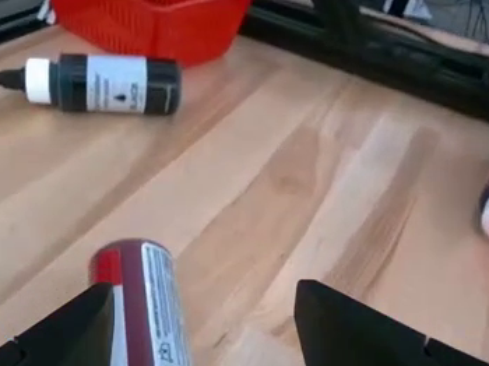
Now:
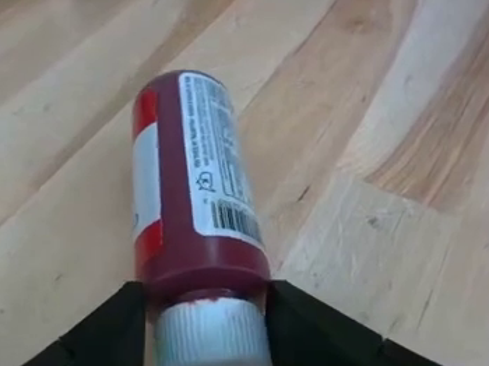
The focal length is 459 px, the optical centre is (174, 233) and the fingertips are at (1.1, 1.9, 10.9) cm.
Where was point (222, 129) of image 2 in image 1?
[174, 300]
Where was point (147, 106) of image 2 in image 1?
[112, 266]
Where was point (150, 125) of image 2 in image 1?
[115, 286]
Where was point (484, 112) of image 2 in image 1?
[374, 281]
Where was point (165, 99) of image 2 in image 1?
[129, 265]
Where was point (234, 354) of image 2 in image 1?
out of view
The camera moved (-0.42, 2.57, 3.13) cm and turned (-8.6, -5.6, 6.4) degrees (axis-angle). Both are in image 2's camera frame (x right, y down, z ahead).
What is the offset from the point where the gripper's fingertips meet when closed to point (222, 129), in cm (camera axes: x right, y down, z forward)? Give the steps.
Match in image 1: (174, 300)
Lens distortion: small
Without the rotation = (174, 300) rotated by (8.6, 5.6, -6.4) degrees = (222, 228)
Parallax in y = 228 - 129 = 99 px
Pixels from centre = 228 - 233 = -5 px
Depth = (focal length * move down - pixels from centre * move ahead) / parallax = (459 * 2.57 - (-5) * 3.13) / 99 = (1179.63 - (-15.65)) / 99 = 1195.28 / 99 = 12.1 cm
Right of the camera = (x - centre x) * depth / focal length = (222 - 174) * 12.1 / 459 = 1.3 cm
Down from the camera = (y - centre y) * depth / focal length = (129 - 233) * 12.1 / 459 = -2.7 cm
From the fingertips = (right, down, depth) - fingertips = (1.3, -2.7, 12.1) - (1.1, 1.9, 10.9) = (0.2, -4.6, 1.2) cm
Would the fingertips close on that exact spot? no
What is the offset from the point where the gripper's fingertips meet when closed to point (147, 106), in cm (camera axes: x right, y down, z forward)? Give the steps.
Match in image 1: (112, 266)
Lens distortion: small
Without the rotation = (112, 266) rotated by (8.6, 5.6, -6.4) degrees = (157, 201)
Parallax in y = 201 - 106 = 95 px
Pixels from centre = 201 - 233 = -32 px
Depth = (focal length * move down - pixels from centre * move ahead) / parallax = (459 * 2.57 - (-32) * 3.13) / 95 = (1179.63 - (-100.16)) / 95 = 1279.79 / 95 = 13.5 cm
Right of the camera = (x - centre x) * depth / focal length = (147 - 174) * 13.5 / 459 = -0.8 cm
Down from the camera = (y - centre y) * depth / focal length = (106 - 233) * 13.5 / 459 = -3.7 cm
From the fingertips = (right, down, depth) - fingertips = (-0.8, -3.7, 13.5) - (1.1, 1.9, 10.9) = (-1.9, -5.6, 2.6) cm
Would the fingertips close on that exact spot? no
